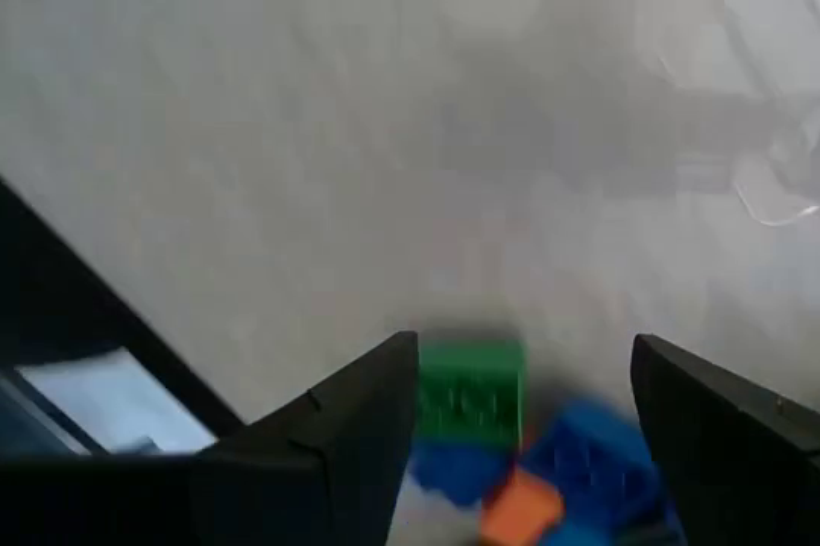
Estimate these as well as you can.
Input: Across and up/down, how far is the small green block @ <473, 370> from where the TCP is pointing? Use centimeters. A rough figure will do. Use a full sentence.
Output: For the TCP to aim directly at the small green block @ <473, 370>, the required in-plane correction is 1 cm to the left and 4 cm down.
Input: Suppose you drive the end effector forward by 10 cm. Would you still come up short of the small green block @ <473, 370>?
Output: no
